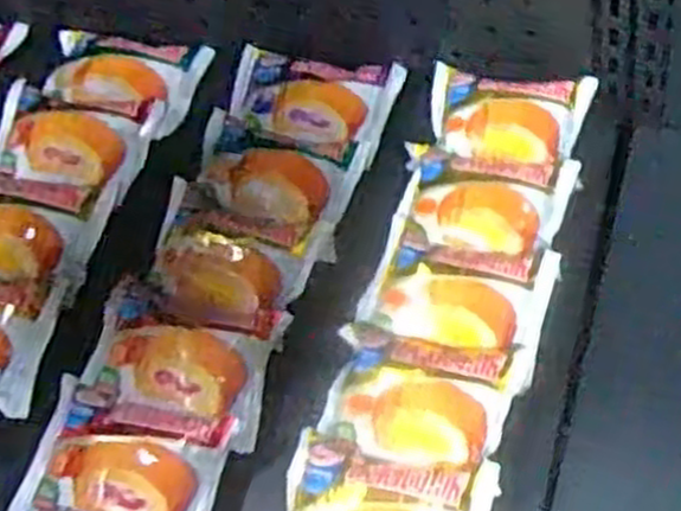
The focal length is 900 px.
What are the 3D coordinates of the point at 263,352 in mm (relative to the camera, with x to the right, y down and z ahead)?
(-37, 52, 505)

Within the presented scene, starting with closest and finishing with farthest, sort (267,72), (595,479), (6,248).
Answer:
(595,479) → (6,248) → (267,72)

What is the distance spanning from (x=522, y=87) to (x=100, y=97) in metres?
0.265

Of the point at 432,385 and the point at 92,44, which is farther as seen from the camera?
the point at 92,44

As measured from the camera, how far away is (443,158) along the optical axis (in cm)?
54.0

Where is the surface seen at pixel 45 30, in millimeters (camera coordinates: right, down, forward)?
(-188, -151, 685)

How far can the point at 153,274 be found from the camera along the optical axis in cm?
53.9

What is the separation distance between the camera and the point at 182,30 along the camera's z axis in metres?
0.655

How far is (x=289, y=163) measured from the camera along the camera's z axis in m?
0.569

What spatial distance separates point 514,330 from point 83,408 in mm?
223

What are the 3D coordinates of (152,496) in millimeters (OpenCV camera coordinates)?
(-87, 118, 476)

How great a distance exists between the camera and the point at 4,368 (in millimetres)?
543

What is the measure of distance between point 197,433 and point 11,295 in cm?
14.2

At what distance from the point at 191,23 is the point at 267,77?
0.066 metres

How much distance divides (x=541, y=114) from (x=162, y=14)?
0.267 meters

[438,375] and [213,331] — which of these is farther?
[213,331]

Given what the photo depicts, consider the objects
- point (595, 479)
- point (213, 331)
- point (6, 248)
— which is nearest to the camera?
point (595, 479)

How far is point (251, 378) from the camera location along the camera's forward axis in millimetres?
500

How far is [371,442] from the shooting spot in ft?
1.530

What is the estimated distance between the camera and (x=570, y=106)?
54.4 cm

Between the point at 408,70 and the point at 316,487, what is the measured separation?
281mm

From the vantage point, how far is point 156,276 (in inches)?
21.19

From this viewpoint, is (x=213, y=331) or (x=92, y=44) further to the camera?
(x=92, y=44)
